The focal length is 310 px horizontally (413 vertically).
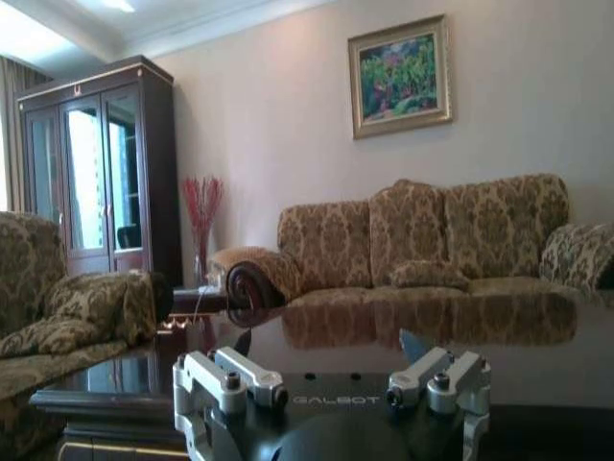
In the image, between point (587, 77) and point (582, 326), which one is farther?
point (587, 77)

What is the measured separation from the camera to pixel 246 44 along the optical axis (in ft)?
9.732

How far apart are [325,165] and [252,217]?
780 mm

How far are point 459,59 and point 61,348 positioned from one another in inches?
113.26

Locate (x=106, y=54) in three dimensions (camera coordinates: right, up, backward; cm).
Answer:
(-213.1, 142.2, -326.0)

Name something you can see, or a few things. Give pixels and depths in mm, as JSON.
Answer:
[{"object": "framed painting", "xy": [400, 75], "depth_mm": 2587}]

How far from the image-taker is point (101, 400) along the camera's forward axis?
0.692 metres

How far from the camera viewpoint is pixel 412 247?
2237 mm

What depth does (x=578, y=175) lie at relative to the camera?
2254 millimetres

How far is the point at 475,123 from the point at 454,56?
17.43 inches

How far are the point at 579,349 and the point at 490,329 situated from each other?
19.6cm

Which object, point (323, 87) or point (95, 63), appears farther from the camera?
point (95, 63)

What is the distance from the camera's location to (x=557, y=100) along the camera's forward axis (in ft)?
7.522

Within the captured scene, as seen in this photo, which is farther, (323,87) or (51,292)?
(323,87)

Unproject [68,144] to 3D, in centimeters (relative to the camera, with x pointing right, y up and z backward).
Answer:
(-237.2, 66.4, -304.7)

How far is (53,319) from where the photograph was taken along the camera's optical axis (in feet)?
4.700

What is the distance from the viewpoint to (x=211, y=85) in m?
3.062

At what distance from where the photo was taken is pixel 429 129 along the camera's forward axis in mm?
2540
